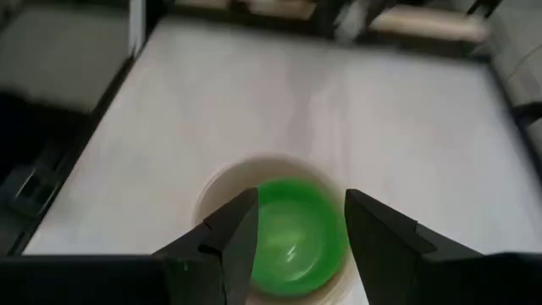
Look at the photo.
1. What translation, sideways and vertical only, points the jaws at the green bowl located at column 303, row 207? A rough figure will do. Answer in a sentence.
Move 3 cm right and 12 cm down.
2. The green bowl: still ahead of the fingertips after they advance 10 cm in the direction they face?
Yes.
